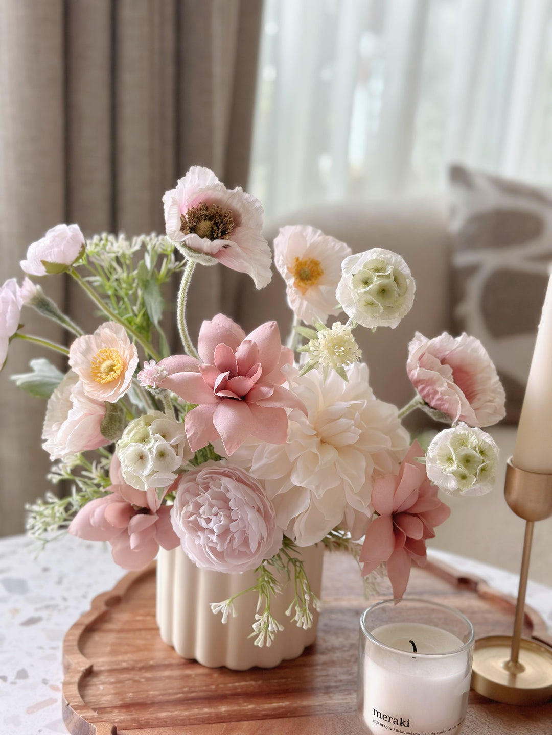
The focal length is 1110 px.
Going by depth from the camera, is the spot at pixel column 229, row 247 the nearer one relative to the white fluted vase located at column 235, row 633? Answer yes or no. yes
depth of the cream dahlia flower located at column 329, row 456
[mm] about 684 mm
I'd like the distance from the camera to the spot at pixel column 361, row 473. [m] about 0.689 m
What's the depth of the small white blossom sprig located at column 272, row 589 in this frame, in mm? about 721 mm
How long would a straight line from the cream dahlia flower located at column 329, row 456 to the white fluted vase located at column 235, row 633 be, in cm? about 18.2 cm
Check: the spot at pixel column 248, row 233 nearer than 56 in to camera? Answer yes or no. yes
